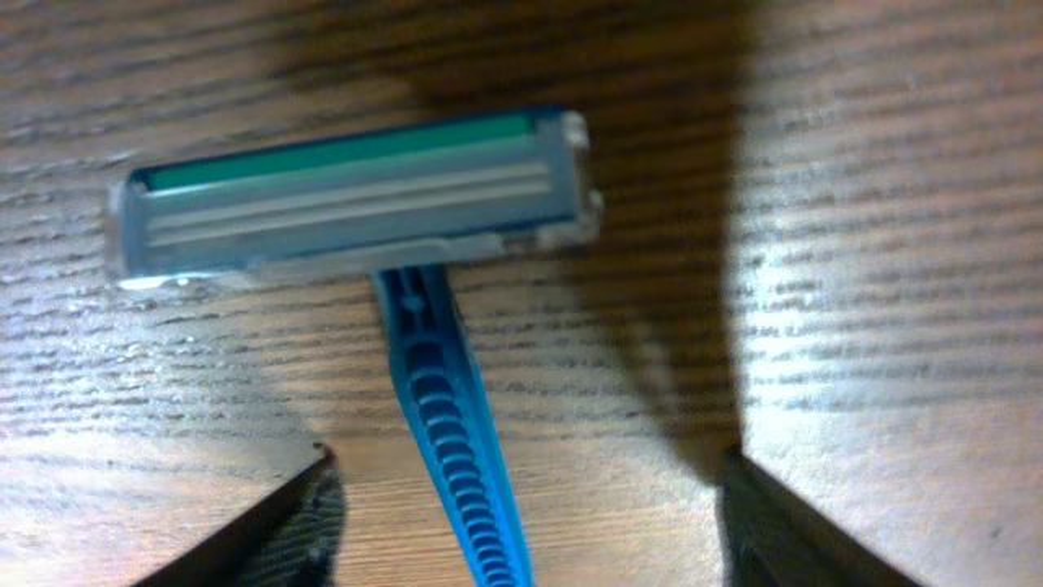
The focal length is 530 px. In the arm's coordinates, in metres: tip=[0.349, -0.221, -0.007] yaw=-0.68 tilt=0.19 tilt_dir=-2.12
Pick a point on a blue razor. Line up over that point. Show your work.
Blue razor: at (388, 203)
Where the gripper would land: (515, 485)
Offset right in the picture ≈ -0.011 m
Offset up in the picture ≈ 0.063 m
Picture right, in the arm's axes = (cos(yaw), sin(yaw)) = (cos(-0.68), sin(-0.68)) = (0.778, -0.629)
Picture up, in the arm's axes = (-sin(yaw), cos(yaw)) = (0.629, 0.778)
Move = offset right × picture right + offset up × picture up = -0.011 × (0.778, -0.629) + 0.063 × (0.629, 0.778) = (0.031, 0.056) m
New position = tip + move = (0.349, -0.221) + (0.031, 0.056) = (0.380, -0.165) m
Distance to move = √(0.031² + 0.056²) = 0.064 m
Lined up before the move (within 0.02 m)? 0.064 ≥ 0.02, so no
